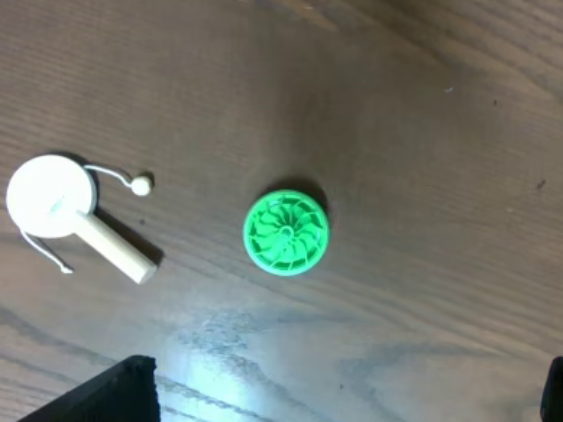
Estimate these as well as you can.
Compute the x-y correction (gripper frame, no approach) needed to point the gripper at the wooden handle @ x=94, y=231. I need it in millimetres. left by 150; down by 61
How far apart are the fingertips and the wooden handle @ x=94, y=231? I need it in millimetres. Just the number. 241
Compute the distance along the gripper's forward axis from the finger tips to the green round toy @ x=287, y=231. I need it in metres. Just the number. 0.181
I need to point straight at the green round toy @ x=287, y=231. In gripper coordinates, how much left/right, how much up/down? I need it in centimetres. left by 3.3; down by 6.2
